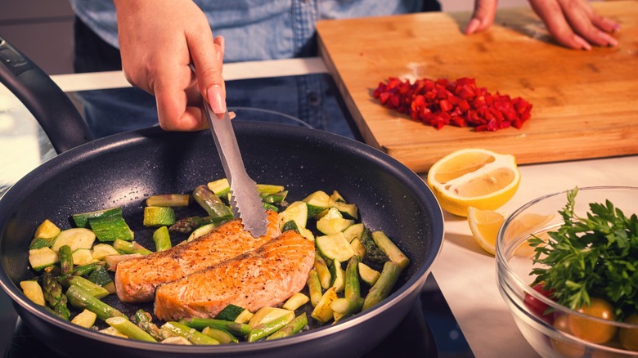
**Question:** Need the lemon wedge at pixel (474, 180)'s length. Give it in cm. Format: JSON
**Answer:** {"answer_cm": 7.4}

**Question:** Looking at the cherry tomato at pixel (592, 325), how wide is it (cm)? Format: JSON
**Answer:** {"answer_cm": 2.7}

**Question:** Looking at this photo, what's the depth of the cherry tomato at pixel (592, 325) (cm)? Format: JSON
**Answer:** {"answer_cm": 63.6}

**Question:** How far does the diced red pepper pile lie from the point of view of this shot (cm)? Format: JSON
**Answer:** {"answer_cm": 95.7}

